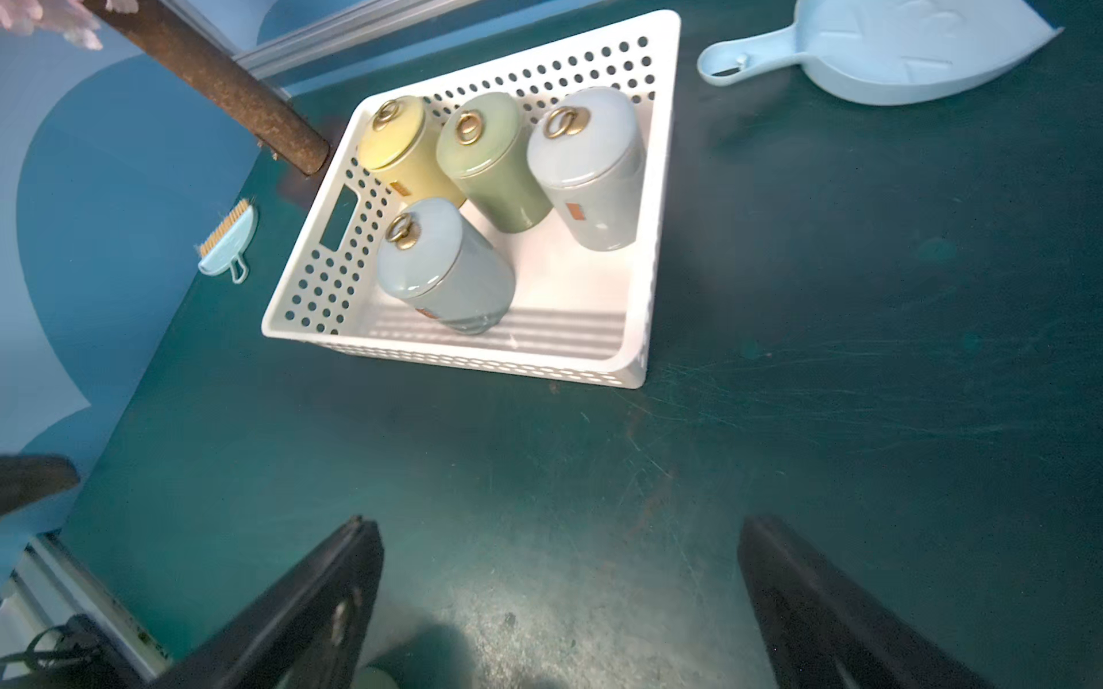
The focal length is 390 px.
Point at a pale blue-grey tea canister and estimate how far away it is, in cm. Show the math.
Position in the image: (442, 268)
Edges: (410, 305), (482, 235)
Size in the image = √((482 - 410)² + (305 - 235)²) = 100 px
True size ≈ 7.4 cm
Depth = focal length × true size / size in the image = 390 × 7.4 / 100 = 28.9 cm
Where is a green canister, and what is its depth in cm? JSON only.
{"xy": [484, 135], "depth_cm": 30.2}
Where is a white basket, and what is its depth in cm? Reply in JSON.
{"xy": [572, 331], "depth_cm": 31.5}
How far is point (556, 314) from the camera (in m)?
0.33
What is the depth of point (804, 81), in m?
0.31
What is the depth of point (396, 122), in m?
0.35
